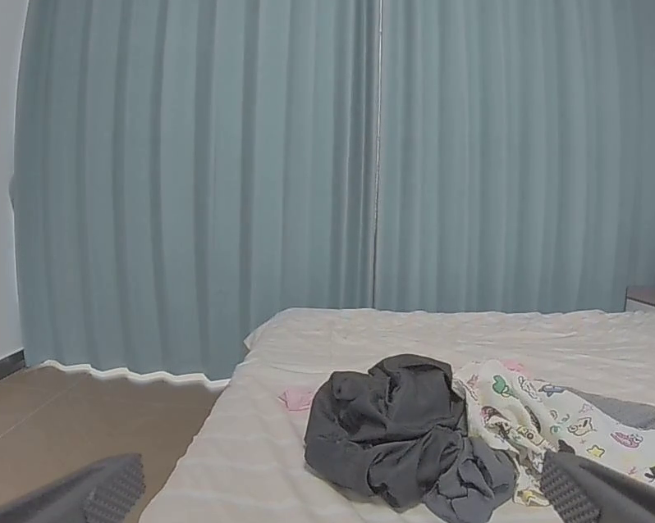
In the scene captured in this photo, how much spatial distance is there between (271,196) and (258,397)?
1078 mm

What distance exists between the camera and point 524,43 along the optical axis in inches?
64.28

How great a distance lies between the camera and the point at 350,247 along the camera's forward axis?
1.729 meters

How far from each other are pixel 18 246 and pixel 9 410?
76.0cm

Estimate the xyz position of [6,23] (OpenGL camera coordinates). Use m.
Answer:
(-1.448, 1.053, -1.465)

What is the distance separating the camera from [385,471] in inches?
18.72

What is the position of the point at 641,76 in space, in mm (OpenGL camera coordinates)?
(1511, 886, -1641)

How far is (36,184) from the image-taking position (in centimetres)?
171.0

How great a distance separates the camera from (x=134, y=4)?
161.0cm

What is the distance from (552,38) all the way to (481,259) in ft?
3.498

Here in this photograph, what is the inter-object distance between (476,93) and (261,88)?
2.969ft

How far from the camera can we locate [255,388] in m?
0.829

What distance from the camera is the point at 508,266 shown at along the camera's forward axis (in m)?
1.751

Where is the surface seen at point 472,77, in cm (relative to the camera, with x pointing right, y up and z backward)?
(61.3, 78.1, -165.5)

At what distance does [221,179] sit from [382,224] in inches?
27.13

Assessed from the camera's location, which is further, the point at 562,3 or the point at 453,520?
the point at 562,3

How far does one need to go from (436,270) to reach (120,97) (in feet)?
5.102

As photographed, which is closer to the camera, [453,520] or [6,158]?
[453,520]

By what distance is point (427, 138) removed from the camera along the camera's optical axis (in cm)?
168.8

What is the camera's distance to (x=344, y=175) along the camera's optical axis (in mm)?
1695
